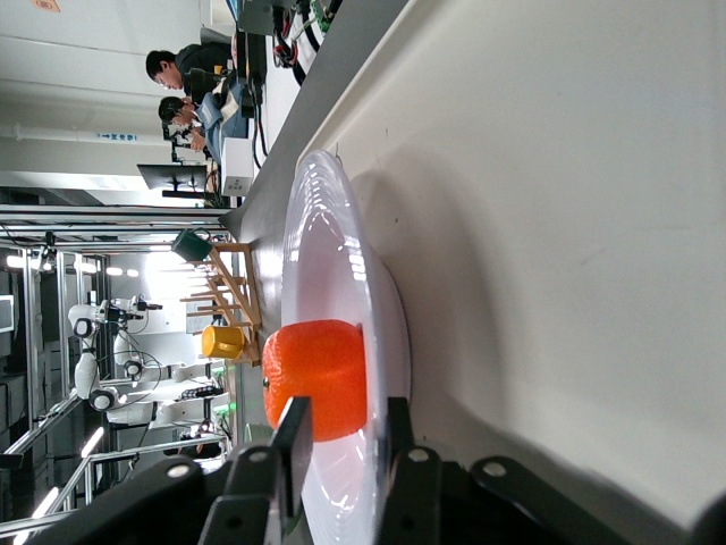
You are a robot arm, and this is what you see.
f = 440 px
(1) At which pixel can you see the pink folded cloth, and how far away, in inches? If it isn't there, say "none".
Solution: none
(2) Find the orange. Give the pixel, then the depth in inches. If it isn't there, say "none".
Solution: (319,387), 8 inches
(3) At which pixel can you see a plate, and how far away, in inches? If it isn't there, say "none".
Solution: (340,261), 11 inches
